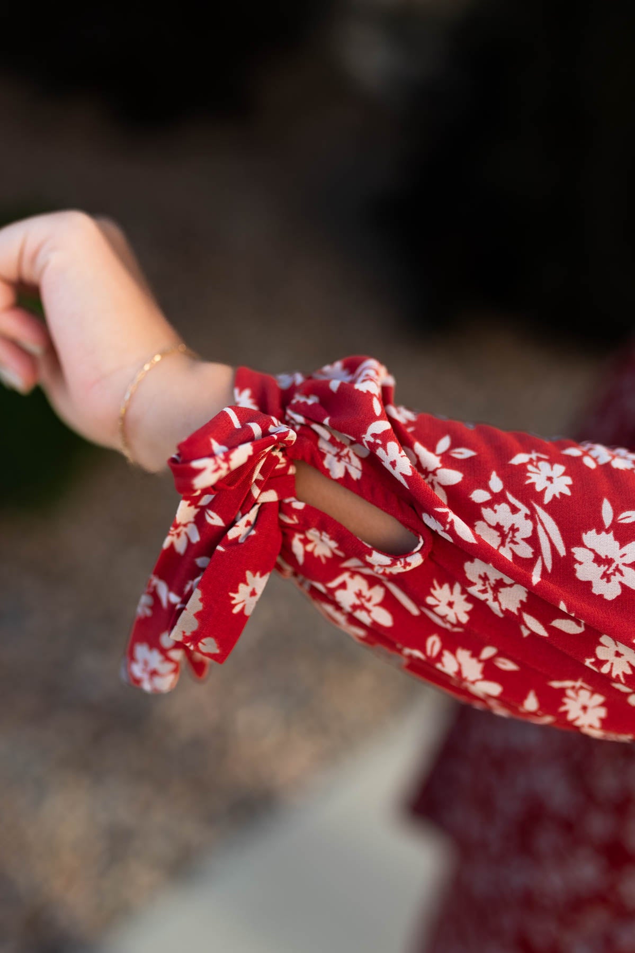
Measured in 3D, the distance from the spot at pixel <230, 558> to the thin gold bracelet seen at <134, 386> is 0.099 m.
The z-distance from the camera to the spot at pixel <305, 512> is 0.467 m.
The camera's distance to the spot at pixel <548, 483> comes out to 0.456 m.
The estimated distance from the spot at pixel <548, 483> to the spot at pixel <305, 512> is 0.106 m.
Measured from the camera, the thin gold bracelet seen at <134, 386> is 0.496 m away.
